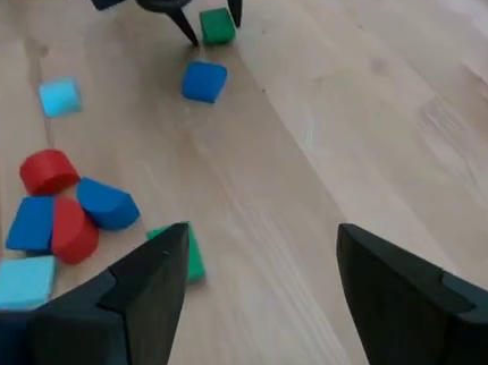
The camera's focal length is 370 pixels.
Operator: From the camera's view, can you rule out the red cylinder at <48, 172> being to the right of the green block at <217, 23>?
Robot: Yes.
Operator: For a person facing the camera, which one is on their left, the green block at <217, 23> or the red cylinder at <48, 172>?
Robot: The green block.
